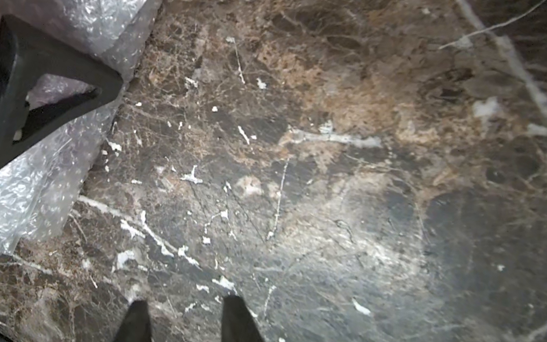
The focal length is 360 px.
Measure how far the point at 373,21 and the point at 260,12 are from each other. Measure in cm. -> Approx. 5.2 cm.
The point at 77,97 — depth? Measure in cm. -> Approx. 16.7 cm.
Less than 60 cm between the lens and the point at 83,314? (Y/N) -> Y.
